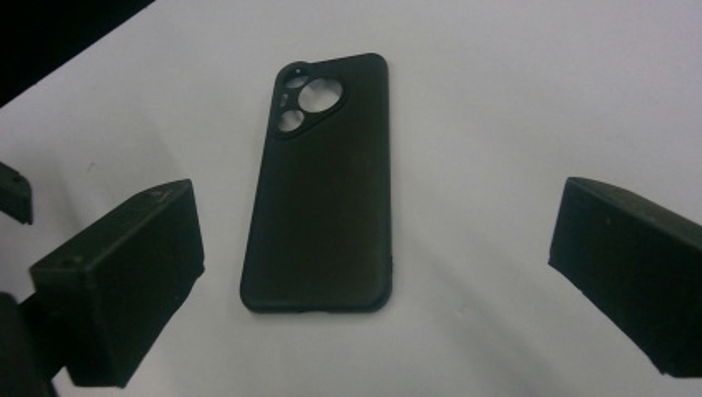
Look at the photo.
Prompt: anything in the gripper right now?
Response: no, it's empty

Prompt: Can you estimate how wide the case at x=322, y=186 actually is, in cm? Just the number.
Response: 7.6

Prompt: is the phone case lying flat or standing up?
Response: lying flat

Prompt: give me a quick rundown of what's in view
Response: A dark phone case with camera cutouts in one corner lies on a plain white surface. Two black gripper fingers come in from the left and right sides. The top left corner of the image is black.

